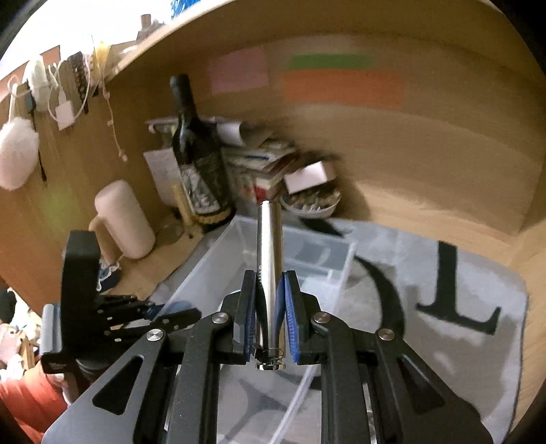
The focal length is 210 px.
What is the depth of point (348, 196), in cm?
39.4
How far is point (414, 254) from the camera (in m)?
0.276
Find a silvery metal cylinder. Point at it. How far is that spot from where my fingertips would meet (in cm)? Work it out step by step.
Where the fingertips would meet: pixel (269, 284), depth ≈ 12.9 cm
Silvery metal cylinder: pixel (270, 293), depth ≈ 10.6 cm
Forward = object depth − fingertip depth = 10.6 − 12.9 = -2.3 cm
Right of the fingertips ≈ 0.0 cm
Down from the fingertips ≈ -0.2 cm
Distance = √(forward² + right² + down²) = √((-2.3)² + 0.0² + (-0.2)²) = 2.3 cm
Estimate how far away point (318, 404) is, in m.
0.155
